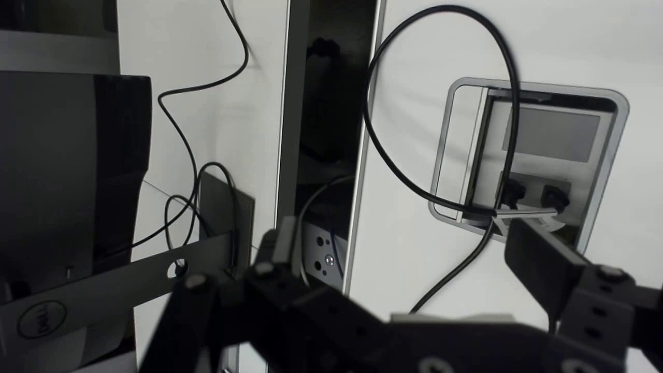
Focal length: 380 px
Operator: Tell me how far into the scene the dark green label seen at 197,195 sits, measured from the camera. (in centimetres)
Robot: not visible
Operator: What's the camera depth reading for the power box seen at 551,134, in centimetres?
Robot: 37.0 cm
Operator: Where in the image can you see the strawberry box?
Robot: no strawberry box visible
